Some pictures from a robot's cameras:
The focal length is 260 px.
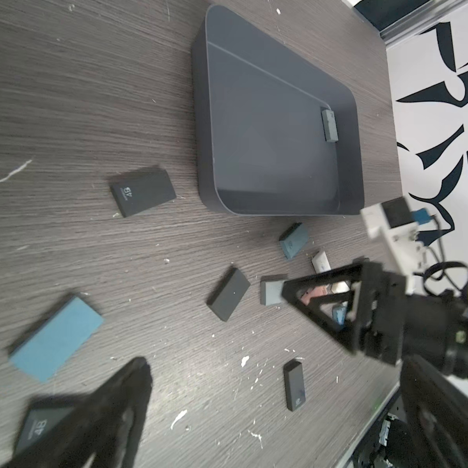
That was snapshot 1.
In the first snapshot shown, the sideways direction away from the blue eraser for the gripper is right.
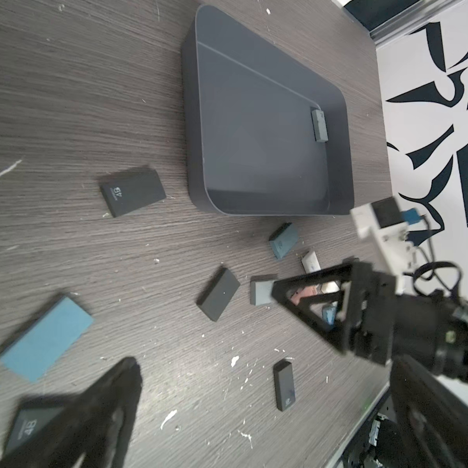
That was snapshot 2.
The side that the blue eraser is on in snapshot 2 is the left.
